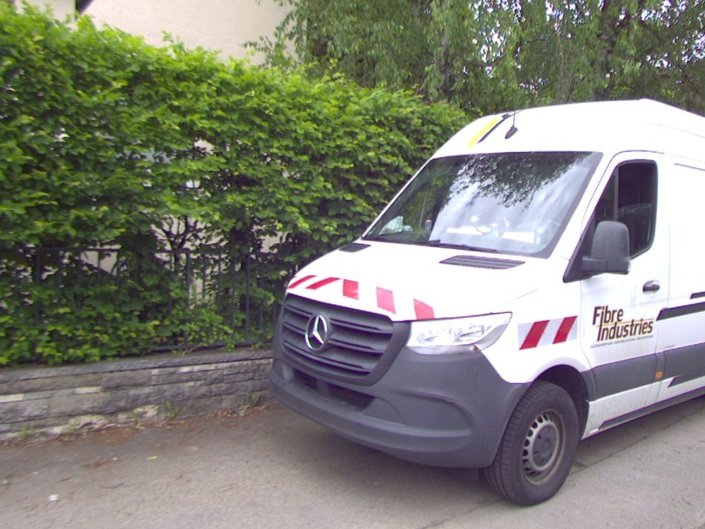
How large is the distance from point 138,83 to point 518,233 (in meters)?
2.81

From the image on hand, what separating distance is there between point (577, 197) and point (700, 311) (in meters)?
1.88

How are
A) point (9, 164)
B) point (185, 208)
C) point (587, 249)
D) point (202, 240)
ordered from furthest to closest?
1. point (202, 240)
2. point (185, 208)
3. point (9, 164)
4. point (587, 249)

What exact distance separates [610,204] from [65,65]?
139 inches

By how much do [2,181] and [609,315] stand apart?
149 inches

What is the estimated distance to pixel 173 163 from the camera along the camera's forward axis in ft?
14.9

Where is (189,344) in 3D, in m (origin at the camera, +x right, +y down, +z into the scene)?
(-1.29, 0.62, 5.14)

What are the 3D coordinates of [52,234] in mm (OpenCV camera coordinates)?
(-1904, -187, 4161)

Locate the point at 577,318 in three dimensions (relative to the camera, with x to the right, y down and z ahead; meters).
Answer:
(1.34, 0.31, 3.62)

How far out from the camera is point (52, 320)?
453 centimetres

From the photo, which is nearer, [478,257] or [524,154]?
[478,257]

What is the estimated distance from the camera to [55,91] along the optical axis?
398cm

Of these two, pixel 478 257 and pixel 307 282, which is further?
pixel 307 282

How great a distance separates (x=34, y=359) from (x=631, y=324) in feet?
13.4

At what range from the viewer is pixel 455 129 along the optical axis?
5604 mm

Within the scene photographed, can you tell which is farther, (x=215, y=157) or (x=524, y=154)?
(x=215, y=157)

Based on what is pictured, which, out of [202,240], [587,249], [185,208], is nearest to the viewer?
[587,249]

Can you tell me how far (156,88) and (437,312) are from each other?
2675mm

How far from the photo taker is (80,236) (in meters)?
4.39

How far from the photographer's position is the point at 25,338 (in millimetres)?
4461

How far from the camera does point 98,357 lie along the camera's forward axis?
4598mm

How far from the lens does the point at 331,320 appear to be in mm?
3600

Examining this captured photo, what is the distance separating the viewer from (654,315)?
4.21 meters
